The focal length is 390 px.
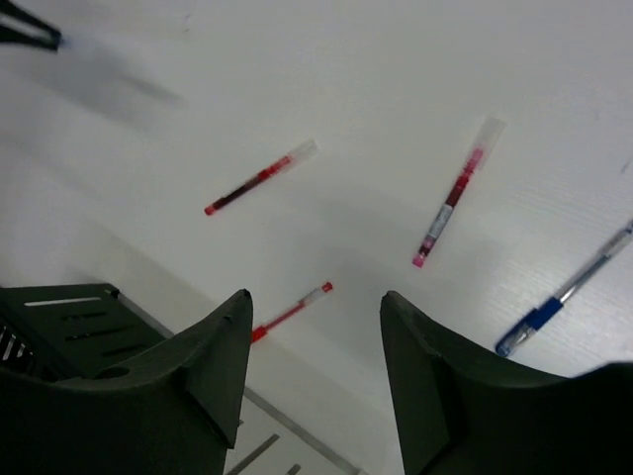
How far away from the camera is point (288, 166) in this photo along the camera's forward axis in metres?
0.395

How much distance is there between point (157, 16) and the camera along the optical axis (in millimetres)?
472

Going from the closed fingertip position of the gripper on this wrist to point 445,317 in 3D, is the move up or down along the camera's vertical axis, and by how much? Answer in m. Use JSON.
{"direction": "down", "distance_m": 0.043}

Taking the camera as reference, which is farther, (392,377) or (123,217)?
(123,217)

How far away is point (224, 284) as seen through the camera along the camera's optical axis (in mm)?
414

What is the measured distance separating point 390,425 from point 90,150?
48.3 centimetres

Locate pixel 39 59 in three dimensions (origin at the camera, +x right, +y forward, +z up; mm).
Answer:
(-404, 547, 259)

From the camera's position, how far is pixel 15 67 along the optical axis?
0.564 metres

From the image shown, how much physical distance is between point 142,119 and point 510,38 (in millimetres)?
406

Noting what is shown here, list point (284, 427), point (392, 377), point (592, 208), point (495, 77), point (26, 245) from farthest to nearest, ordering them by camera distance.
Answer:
point (26, 245)
point (284, 427)
point (495, 77)
point (592, 208)
point (392, 377)

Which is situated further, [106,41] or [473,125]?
[106,41]

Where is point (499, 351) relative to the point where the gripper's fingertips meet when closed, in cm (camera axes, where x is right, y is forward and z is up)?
(14.6, 16.4, -6.7)

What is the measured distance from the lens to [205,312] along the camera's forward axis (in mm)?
421

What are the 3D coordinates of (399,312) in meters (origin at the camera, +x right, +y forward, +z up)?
(0.023, 0.119, -0.021)

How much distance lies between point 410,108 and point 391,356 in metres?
0.281

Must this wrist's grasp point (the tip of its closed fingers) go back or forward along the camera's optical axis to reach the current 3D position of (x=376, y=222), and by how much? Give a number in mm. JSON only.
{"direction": "forward", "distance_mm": 211}

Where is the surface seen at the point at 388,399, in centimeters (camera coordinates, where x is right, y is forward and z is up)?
(5.8, 34.5, -14.0)

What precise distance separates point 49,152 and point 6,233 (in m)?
0.136

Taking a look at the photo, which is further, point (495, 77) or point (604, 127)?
point (495, 77)

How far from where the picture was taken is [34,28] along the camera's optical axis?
1.096 feet

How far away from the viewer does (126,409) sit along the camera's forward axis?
53mm

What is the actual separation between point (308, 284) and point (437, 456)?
0.302 meters

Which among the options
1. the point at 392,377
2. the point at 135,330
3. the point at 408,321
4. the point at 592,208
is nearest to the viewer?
the point at 408,321

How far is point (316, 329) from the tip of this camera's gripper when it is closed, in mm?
233

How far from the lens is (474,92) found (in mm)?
335

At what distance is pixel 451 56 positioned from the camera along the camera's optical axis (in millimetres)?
344

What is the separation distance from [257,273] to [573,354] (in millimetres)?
286
